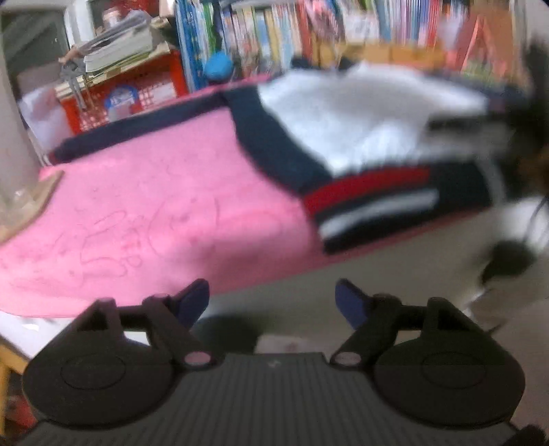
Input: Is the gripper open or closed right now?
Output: Open
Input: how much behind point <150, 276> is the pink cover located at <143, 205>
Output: 4.9 centimeters.
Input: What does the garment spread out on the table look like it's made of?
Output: It looks like it's made of soft knitted or woven fabric.
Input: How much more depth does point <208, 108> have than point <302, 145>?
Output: 16.1 centimeters.
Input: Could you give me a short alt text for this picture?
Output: A robot gripper's view of a garment laid out on a pink-covered table, with a row of books behind it.
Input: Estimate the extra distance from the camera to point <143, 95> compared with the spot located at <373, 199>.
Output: 37.1 centimeters.
